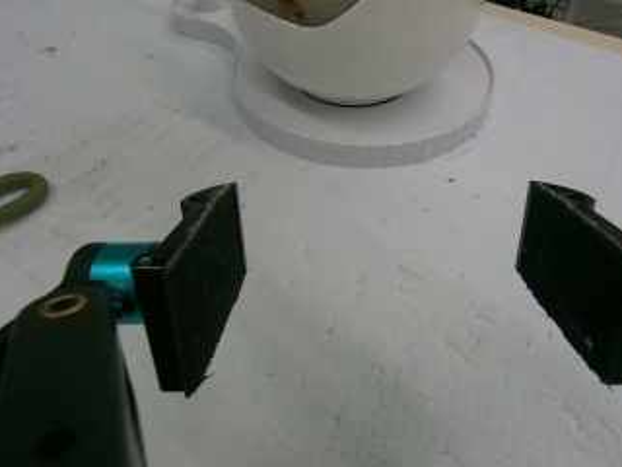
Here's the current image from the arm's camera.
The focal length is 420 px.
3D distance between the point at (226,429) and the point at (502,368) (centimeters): 9.9
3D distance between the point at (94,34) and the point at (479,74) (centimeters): 28.5
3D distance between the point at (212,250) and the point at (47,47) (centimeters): 31.3
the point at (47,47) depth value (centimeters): 32.2
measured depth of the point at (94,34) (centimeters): 33.3
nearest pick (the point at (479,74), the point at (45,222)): point at (45,222)
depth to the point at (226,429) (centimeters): 14.2
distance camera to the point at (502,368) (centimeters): 14.8
